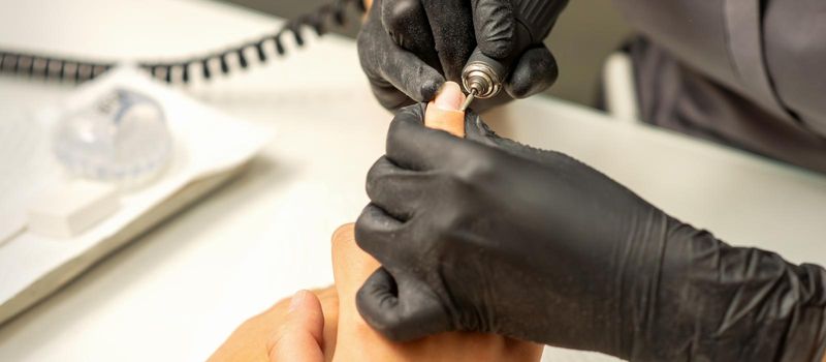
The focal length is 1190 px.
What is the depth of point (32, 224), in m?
0.60
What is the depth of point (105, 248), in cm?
60.0
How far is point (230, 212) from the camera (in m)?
0.64
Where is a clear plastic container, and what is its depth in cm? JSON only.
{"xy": [115, 139], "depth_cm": 63.5}
